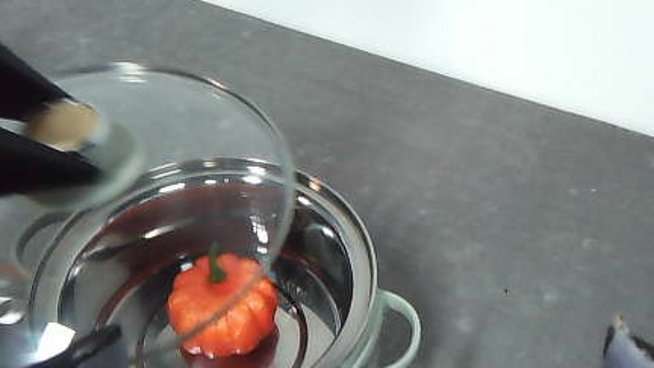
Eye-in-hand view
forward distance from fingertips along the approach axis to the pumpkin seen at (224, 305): 0.312 meters.
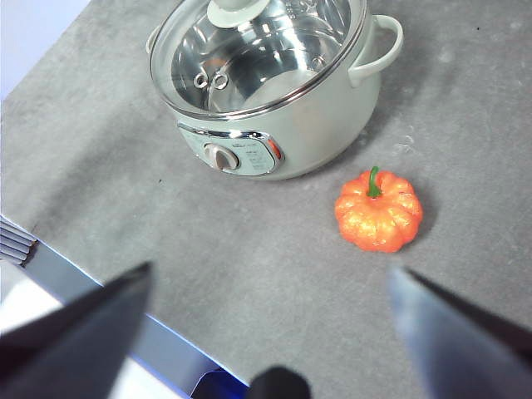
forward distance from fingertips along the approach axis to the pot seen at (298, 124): 0.247 meters.
